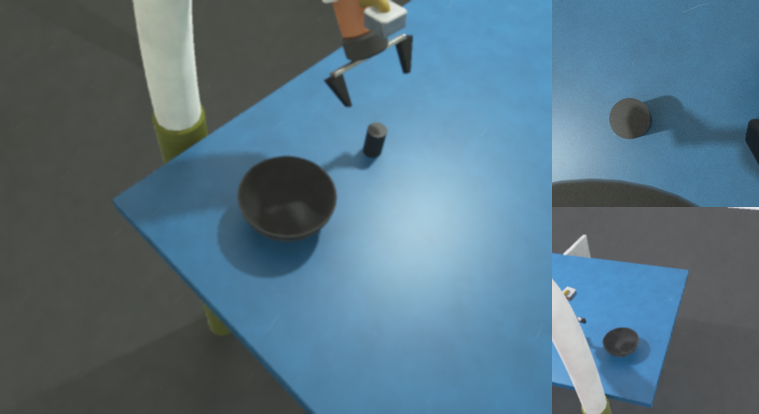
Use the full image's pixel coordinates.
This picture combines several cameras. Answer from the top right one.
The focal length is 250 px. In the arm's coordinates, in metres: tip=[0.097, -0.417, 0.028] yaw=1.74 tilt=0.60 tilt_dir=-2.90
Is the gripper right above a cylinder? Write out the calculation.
Cylinder: pixel (630, 118)
Going straight down, the gripper lands at: (640, 131)
Offset right in the picture ≈ -0.008 m
Offset up in the picture ≈ 0.009 m
Picture right, in the arm's axes = (cos(yaw), sin(yaw)) = (cos(1.74), sin(1.74)) = (-0.168, 0.986)
Picture up, in the arm's axes = (-sin(yaw), cos(yaw)) = (-0.986, -0.168)
Move = offset right · picture right + offset up · picture up = -0.008 · (-0.168, 0.986) + 0.009 · (-0.986, -0.168) = (-0.008, -0.009) m
Goal = tip + move = (0.097, -0.417) + (-0.008, -0.009) = (0.089, -0.426) m
Length of the move = √((-0.008)² + (-0.009)²) = 0.012 m
Lined up (within 0.02 m)? 0.012 < 0.02, so yes
